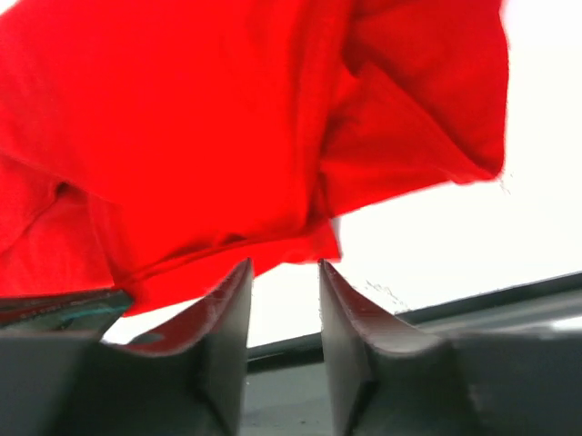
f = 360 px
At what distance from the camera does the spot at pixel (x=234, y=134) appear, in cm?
18.4

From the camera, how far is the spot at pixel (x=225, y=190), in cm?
20.5

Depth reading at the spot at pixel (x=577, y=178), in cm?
15.3

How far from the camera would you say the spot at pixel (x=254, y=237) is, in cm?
21.4

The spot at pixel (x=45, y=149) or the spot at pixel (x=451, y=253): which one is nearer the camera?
spot at pixel (x=451, y=253)

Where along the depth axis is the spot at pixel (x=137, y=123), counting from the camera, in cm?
20.2

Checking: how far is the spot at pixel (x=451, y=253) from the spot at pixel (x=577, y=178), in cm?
6.5

